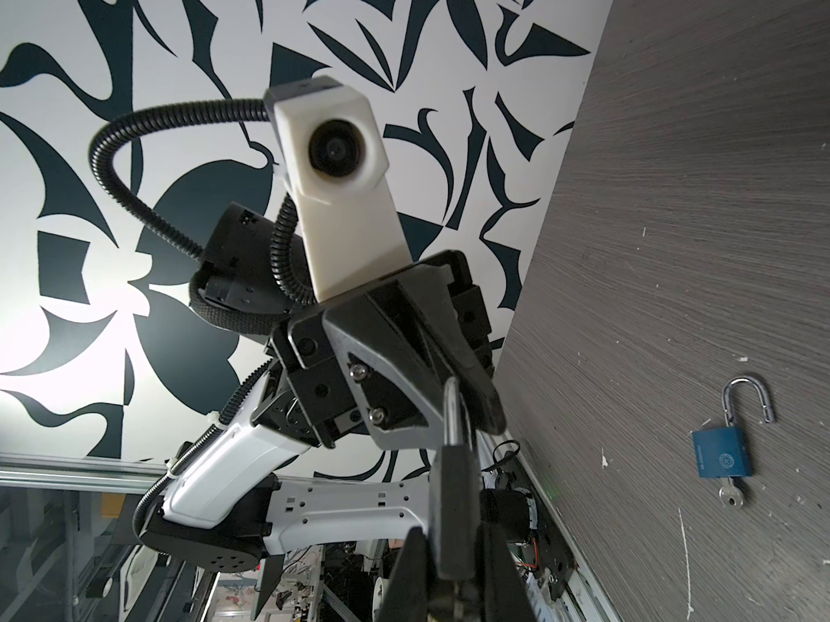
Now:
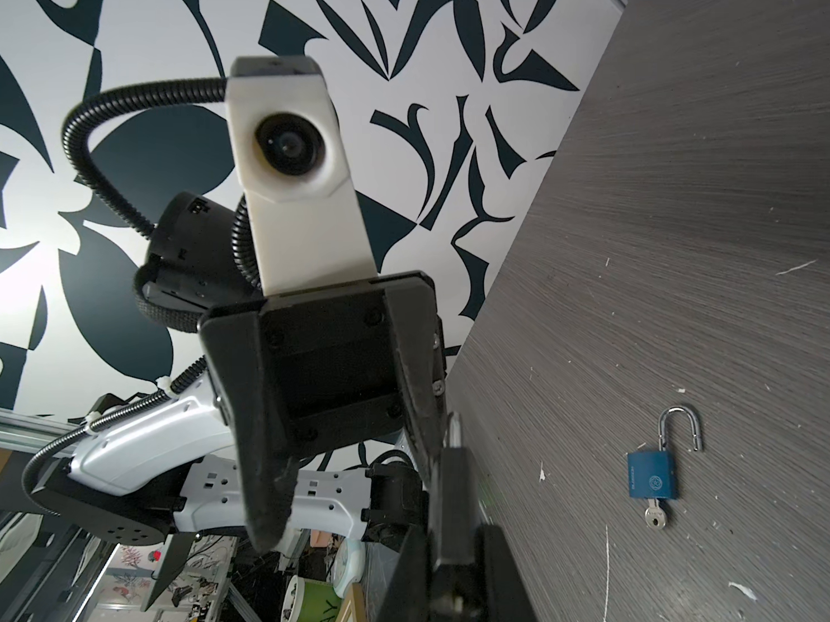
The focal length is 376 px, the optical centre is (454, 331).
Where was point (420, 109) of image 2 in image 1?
[429, 112]
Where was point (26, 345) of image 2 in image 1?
[121, 402]
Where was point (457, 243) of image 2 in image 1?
[485, 237]
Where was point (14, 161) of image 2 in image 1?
[86, 244]
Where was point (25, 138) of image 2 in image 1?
[92, 223]
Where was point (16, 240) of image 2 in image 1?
[99, 312]
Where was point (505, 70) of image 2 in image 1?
[509, 52]
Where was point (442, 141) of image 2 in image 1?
[455, 139]
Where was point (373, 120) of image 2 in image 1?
[386, 135]
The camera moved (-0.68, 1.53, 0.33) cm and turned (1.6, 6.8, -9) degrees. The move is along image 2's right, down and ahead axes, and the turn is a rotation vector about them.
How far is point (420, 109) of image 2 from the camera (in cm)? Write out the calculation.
Same point in image 1: (429, 112)
Lens distortion: small, but non-square pixels can throw off triangulation
Depth by eye ≈ 62.2 cm
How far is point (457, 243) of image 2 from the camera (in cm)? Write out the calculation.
Same point in image 1: (485, 237)
Lens distortion: small
Without the rotation = (485, 237) rotated by (-1.6, -6.8, 9) degrees = (454, 251)
Shift in y = 251 - 243 = 8 px, too small to triangulate
Depth by eye ≈ 72.2 cm
